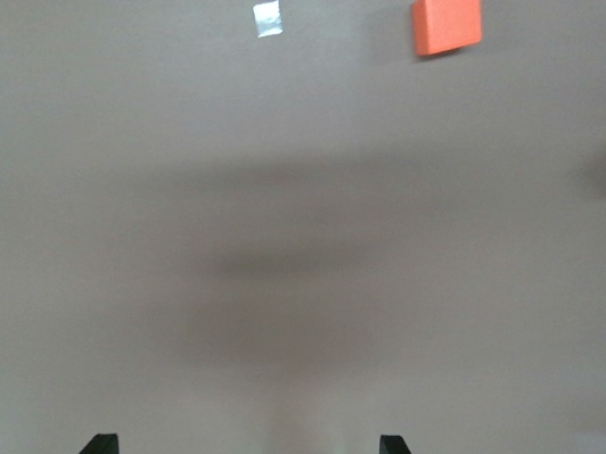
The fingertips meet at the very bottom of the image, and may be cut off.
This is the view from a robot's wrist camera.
what's the in-plane offset to the red block from the tool tip's line
In centimetres, please.
Answer:
right 17.0; up 27.7
Along the gripper's pointing direction, would the red block lie beyond a 40 centimetres advance? Answer yes or no.
Answer:
No
